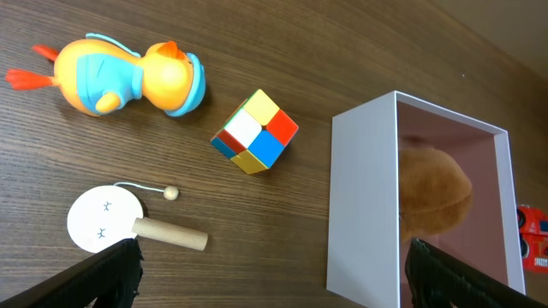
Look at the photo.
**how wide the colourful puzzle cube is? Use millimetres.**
Probably around 51 mm.

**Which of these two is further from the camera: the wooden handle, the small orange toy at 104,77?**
The wooden handle is further away.

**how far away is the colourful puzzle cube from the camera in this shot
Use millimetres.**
Roughly 229 mm.

